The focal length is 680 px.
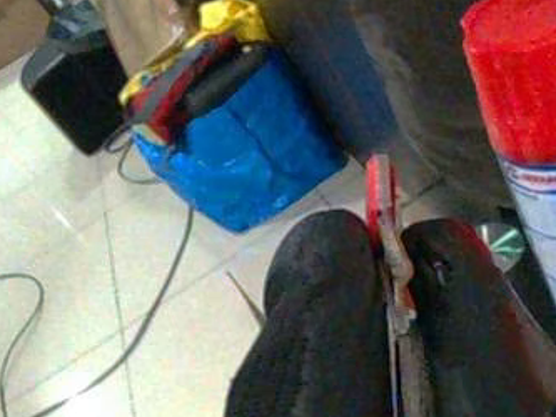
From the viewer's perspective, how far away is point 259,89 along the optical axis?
3.759ft

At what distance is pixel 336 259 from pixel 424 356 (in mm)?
16

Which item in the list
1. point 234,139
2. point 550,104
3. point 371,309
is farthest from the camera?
point 234,139

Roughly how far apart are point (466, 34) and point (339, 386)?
235 mm

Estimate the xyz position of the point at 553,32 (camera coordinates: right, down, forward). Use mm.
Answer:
(100, -64, 237)

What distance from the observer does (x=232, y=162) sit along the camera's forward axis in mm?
1207

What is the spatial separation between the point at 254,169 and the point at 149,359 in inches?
14.62

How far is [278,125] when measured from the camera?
1.185m

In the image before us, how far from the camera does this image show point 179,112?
1207 millimetres

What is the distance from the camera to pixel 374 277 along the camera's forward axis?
3.10 inches

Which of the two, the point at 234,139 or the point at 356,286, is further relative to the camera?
the point at 234,139

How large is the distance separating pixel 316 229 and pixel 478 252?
2.1 centimetres

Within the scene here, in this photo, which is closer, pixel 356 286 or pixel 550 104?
pixel 356 286

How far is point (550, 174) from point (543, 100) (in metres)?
0.037

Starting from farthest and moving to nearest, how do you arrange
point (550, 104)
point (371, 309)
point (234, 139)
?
point (234, 139)
point (550, 104)
point (371, 309)

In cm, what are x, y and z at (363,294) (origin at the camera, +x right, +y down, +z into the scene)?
(0.9, 1.0, 7.4)

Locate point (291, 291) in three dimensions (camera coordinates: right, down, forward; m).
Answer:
(0.002, 0.009, 0.077)

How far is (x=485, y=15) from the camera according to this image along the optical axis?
265 millimetres

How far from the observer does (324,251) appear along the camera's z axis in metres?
0.082

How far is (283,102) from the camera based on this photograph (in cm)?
117.6

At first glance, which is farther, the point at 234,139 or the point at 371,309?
the point at 234,139

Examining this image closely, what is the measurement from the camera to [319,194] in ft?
4.096
